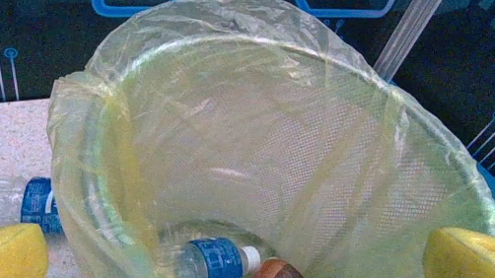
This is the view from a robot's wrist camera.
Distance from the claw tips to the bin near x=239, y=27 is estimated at 24.7 centimeters.
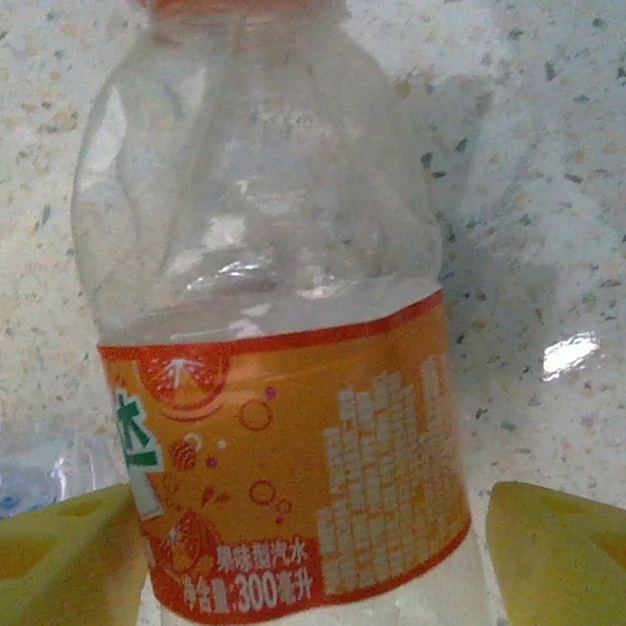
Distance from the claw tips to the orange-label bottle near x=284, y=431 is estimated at 3.1 centimeters.
